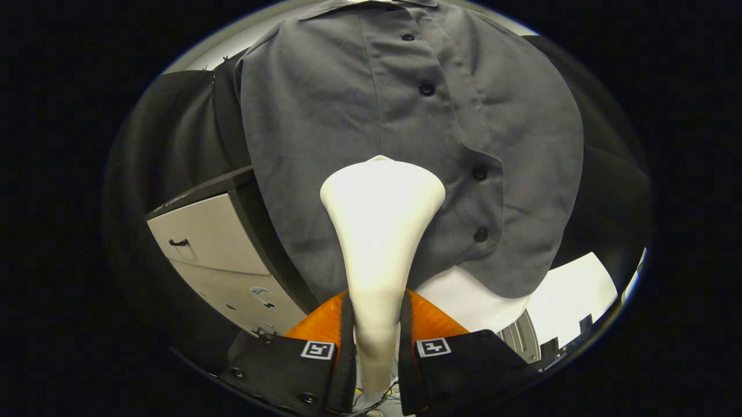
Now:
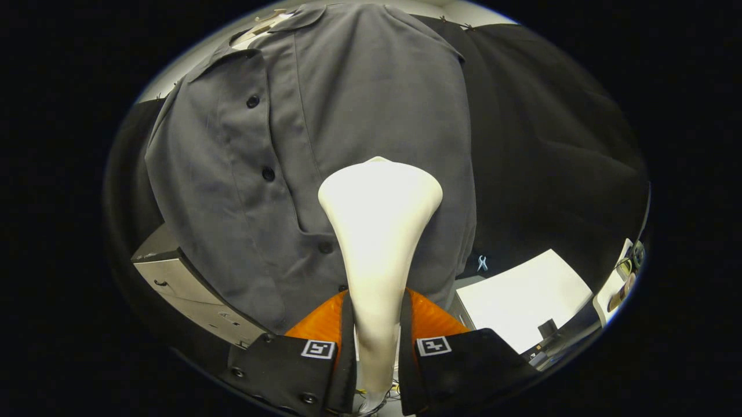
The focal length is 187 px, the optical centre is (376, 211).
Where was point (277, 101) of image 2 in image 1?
[433, 41]
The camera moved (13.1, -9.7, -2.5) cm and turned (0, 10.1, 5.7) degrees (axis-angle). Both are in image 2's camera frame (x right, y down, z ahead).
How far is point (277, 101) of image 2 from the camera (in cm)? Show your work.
Match in image 1: (433, 41)
Lens distortion: too large to triangulate
Depth by eye ~ 14.4 cm
